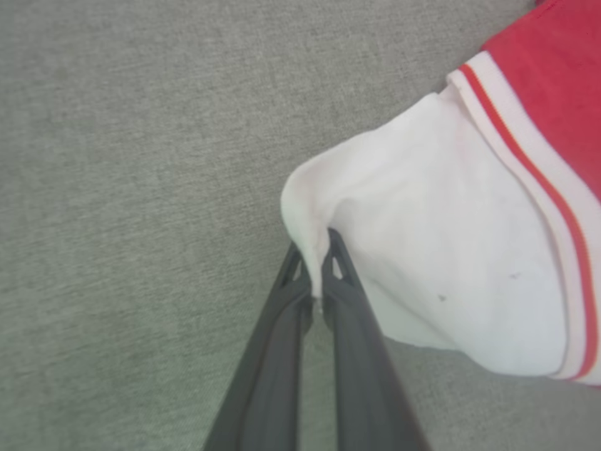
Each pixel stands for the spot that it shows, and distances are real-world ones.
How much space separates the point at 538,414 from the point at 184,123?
188mm

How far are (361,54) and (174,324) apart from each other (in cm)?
13.1

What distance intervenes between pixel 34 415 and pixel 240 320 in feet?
0.258

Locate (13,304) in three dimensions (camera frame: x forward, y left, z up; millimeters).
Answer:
(115, 102, -28)

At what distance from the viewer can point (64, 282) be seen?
11.6 centimetres

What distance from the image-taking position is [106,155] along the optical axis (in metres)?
0.121

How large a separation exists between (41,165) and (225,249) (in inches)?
3.02

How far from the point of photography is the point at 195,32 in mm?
129

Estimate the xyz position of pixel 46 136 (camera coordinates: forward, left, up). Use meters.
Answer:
(0.122, 0.097, 0.034)

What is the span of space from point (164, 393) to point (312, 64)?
0.138 m

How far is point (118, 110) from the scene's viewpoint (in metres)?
0.124

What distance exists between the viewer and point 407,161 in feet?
0.367

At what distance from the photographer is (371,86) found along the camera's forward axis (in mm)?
126

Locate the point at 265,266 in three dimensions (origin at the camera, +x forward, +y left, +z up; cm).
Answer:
(11.6, 1.3, -1.5)

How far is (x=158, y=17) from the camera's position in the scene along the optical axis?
0.130 metres

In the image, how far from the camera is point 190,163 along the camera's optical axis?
0.395ft

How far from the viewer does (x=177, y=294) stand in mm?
115

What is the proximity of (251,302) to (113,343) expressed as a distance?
5.0cm
